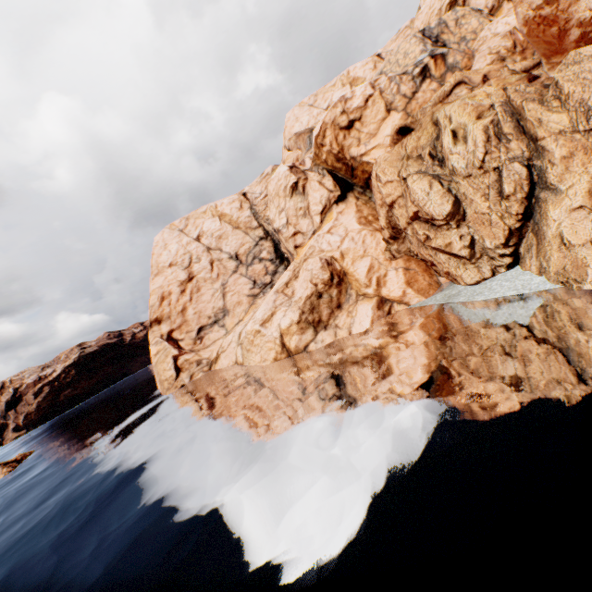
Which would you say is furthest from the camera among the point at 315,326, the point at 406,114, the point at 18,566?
the point at 406,114

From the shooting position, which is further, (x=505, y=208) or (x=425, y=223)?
(x=425, y=223)

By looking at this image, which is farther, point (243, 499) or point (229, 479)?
point (229, 479)

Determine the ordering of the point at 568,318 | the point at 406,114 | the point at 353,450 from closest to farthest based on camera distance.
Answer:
1. the point at 353,450
2. the point at 568,318
3. the point at 406,114

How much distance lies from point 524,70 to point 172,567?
155 feet

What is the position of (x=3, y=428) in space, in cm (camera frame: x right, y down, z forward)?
(-7746, 3512, 7831)

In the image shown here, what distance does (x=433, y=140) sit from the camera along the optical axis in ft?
86.7

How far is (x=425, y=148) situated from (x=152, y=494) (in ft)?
111

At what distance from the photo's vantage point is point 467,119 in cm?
2258

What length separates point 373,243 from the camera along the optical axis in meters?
33.6

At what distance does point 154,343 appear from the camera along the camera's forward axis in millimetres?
51312

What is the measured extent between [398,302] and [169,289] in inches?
1693

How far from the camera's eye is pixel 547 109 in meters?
20.3

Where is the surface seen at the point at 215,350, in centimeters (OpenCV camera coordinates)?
(-1247, 843, 4612)

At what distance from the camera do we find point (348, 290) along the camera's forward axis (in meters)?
32.8

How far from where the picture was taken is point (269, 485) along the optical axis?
14.4m

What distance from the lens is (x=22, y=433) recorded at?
78.4 metres

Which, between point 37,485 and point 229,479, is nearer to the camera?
point 229,479

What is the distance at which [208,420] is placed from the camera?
84.9 feet

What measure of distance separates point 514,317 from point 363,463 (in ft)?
42.6

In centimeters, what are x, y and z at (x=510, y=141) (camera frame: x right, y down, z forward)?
(1508, -1091, 2084)

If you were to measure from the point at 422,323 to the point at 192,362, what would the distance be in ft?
115

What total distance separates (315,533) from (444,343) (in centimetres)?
1328
